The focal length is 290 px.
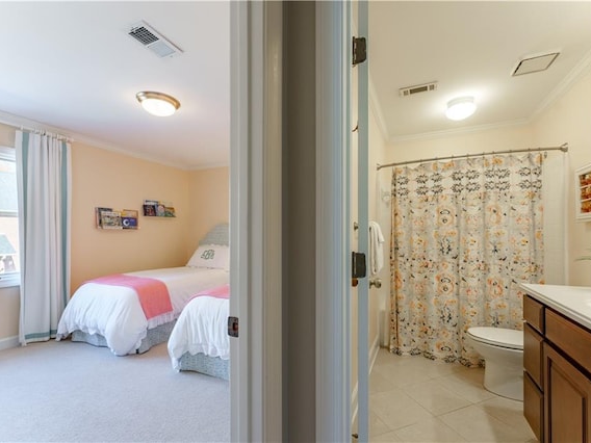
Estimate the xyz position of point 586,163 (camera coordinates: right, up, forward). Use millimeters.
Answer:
(2074, 412, 2053)

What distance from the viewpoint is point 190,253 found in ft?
16.9

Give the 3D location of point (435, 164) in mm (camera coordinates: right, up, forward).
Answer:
(1351, 548, 2796)

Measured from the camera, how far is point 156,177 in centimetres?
459

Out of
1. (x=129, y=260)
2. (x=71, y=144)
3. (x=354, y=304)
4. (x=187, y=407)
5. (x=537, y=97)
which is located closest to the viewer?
(x=354, y=304)

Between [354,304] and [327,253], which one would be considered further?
[354,304]

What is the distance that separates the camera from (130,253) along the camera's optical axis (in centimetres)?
414

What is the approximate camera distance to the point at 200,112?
2907mm

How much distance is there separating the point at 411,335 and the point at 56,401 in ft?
9.47

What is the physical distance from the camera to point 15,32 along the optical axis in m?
1.74

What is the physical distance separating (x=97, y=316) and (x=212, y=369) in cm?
137

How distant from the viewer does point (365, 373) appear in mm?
948

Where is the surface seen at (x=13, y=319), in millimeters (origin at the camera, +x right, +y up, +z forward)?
(-2888, -1005, 3011)

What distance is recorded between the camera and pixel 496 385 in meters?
2.11

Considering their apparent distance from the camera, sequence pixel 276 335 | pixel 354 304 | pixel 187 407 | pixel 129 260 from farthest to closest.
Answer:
1. pixel 129 260
2. pixel 187 407
3. pixel 354 304
4. pixel 276 335

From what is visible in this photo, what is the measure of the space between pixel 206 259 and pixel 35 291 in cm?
192

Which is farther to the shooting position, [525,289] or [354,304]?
[525,289]

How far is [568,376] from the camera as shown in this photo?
117 cm

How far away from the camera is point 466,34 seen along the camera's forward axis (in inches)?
67.1

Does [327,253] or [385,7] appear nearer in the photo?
[327,253]

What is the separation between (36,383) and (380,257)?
280 cm

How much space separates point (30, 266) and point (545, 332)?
4283 mm

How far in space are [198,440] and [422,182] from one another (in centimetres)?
270
